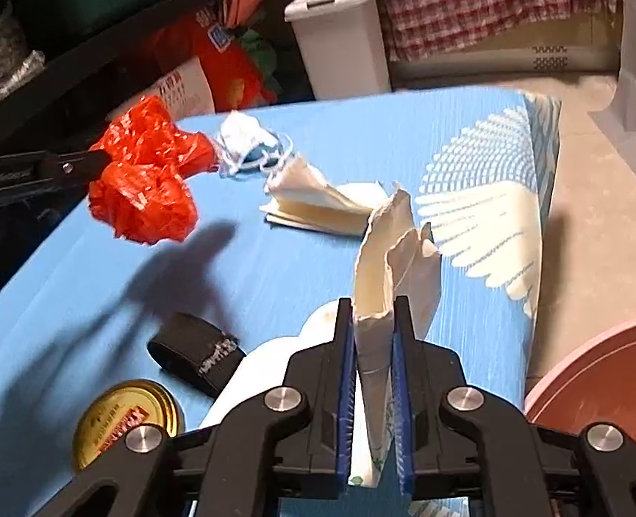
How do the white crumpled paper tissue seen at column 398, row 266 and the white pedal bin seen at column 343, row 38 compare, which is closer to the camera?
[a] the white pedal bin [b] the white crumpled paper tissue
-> [b]
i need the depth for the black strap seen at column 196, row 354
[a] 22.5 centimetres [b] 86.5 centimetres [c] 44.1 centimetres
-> [a]
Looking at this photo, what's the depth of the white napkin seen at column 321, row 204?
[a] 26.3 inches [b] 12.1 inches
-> [b]
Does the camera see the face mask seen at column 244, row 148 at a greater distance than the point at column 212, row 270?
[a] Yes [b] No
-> [a]
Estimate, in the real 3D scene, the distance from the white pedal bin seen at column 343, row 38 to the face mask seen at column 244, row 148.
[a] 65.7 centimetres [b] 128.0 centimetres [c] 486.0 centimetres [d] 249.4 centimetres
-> [a]
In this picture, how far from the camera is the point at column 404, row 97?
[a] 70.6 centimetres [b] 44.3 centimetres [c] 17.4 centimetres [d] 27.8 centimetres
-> [b]
